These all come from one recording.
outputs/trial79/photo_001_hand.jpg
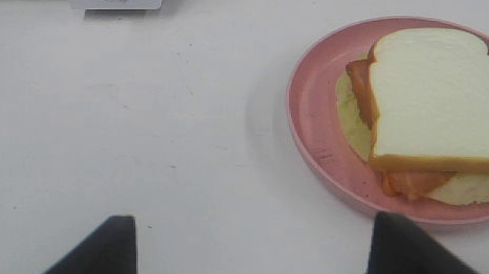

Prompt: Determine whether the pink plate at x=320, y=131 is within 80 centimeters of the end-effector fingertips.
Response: Yes

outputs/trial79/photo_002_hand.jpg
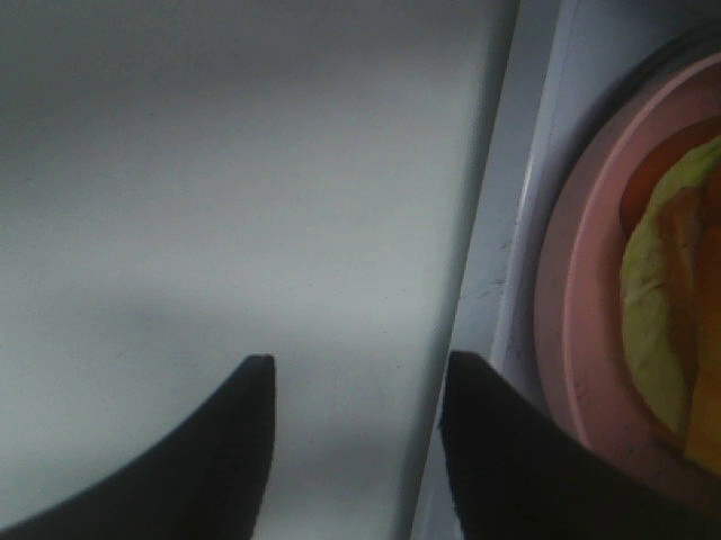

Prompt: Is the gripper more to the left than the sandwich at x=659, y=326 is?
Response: Yes

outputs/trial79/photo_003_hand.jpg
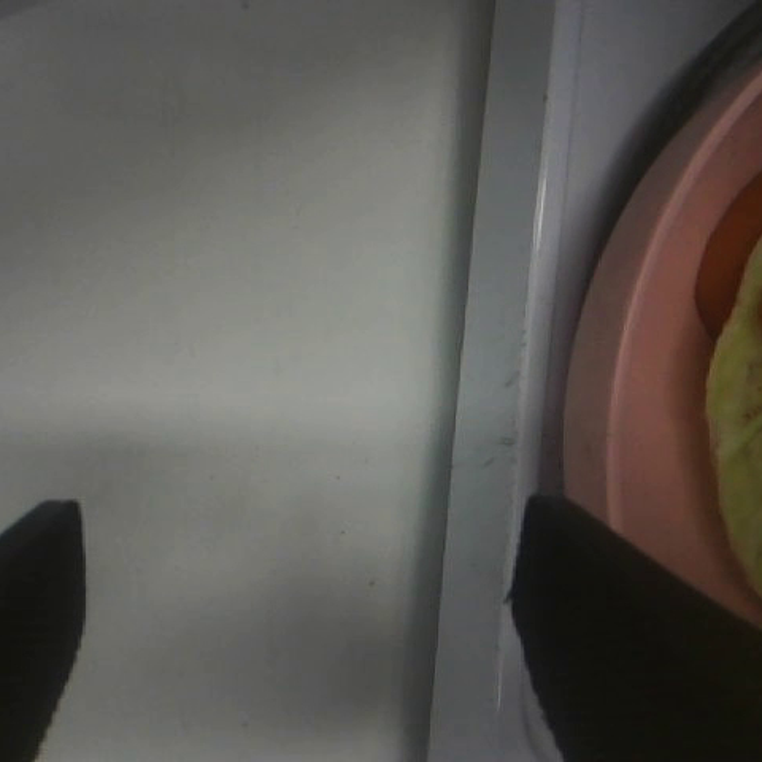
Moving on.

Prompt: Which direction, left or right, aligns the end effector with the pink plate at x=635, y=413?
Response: Right

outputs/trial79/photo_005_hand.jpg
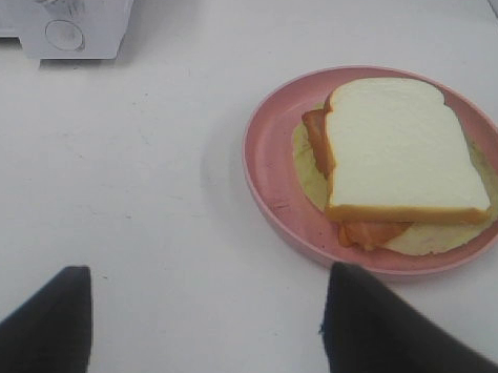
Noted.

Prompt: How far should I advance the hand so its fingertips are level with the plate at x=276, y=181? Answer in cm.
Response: 29.3 centimeters

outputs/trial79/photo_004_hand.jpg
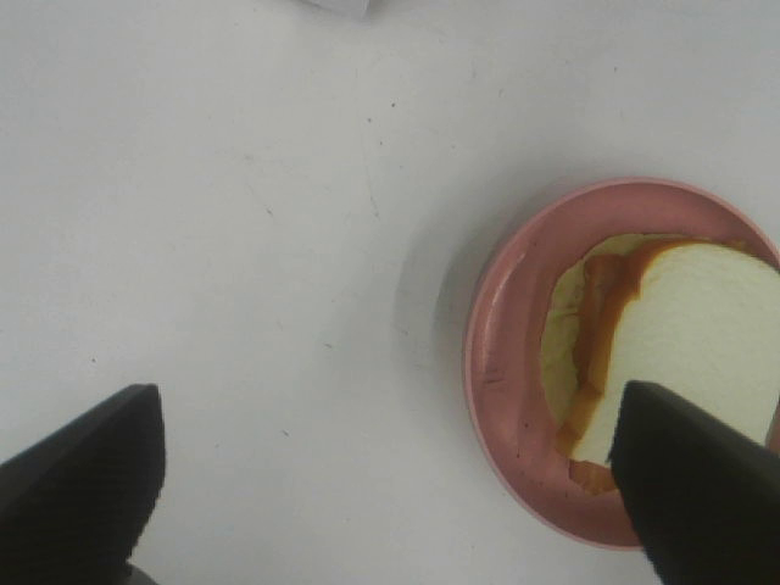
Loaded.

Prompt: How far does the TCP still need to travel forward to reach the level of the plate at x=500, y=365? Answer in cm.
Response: 20.8 centimeters

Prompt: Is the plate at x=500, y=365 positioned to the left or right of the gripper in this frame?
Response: Right

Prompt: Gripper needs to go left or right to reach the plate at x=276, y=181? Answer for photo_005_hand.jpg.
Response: Right

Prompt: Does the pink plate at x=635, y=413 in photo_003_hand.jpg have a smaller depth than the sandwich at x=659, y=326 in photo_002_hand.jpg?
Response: Yes

